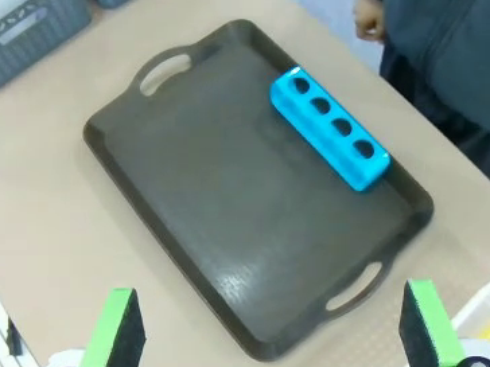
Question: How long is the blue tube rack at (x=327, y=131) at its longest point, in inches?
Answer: 6.8

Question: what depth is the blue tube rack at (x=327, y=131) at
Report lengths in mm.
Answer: 577

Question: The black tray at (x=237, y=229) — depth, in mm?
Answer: 589

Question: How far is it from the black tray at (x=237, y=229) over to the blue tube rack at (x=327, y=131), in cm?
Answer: 16.0

